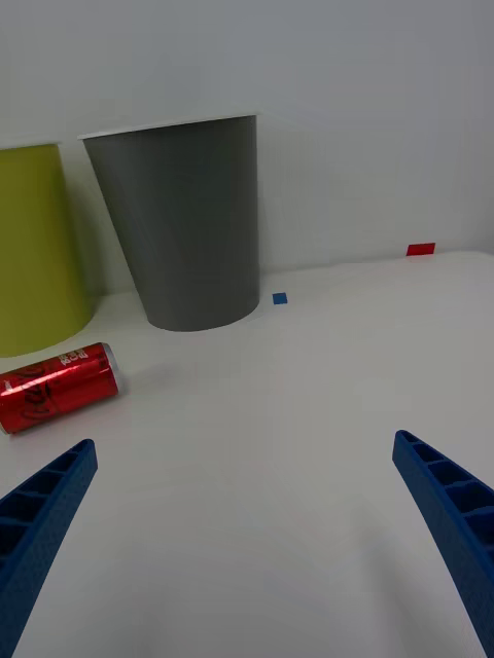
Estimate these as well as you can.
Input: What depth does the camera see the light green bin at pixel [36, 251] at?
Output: 45.5 centimeters
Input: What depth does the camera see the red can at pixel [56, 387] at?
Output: 34.7 centimeters
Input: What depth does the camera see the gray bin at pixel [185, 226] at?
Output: 42.8 centimeters
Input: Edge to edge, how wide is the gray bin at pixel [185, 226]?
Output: 16.6 centimeters
